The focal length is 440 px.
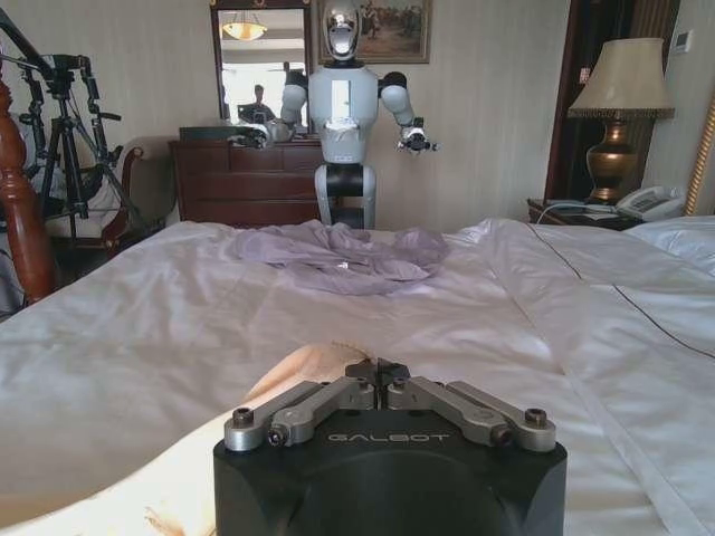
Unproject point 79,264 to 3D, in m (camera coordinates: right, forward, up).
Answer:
(-1.928, 3.069, 0.047)

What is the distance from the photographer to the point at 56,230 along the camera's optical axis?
2.811 meters

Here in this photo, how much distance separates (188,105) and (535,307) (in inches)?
124.51

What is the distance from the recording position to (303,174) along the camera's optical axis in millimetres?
2988

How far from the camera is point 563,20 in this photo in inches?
119.14

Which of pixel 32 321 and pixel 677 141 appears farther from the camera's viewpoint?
pixel 677 141

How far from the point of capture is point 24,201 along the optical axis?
1.164 metres

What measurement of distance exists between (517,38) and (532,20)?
0.142 meters

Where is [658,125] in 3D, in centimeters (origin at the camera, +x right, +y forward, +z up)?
(147.2, 208.9, 70.0)

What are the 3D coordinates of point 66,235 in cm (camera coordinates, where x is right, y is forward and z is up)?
(-188.1, 285.2, 23.5)

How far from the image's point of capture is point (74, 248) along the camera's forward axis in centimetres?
288.0

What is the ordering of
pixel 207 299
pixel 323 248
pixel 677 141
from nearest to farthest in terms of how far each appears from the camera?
1. pixel 207 299
2. pixel 323 248
3. pixel 677 141

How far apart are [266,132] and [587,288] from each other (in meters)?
1.293

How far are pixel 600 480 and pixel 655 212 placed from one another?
65.63 inches

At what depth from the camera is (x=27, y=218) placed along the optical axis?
117.6 centimetres

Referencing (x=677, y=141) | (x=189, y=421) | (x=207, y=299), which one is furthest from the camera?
(x=677, y=141)

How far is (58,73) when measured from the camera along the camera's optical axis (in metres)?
1.717

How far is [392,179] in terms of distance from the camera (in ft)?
11.295

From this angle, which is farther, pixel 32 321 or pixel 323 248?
pixel 323 248

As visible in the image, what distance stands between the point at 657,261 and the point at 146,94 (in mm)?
3426

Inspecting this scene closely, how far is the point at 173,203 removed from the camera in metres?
3.198

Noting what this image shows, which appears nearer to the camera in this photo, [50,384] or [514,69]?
[50,384]

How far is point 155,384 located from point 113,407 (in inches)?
2.38
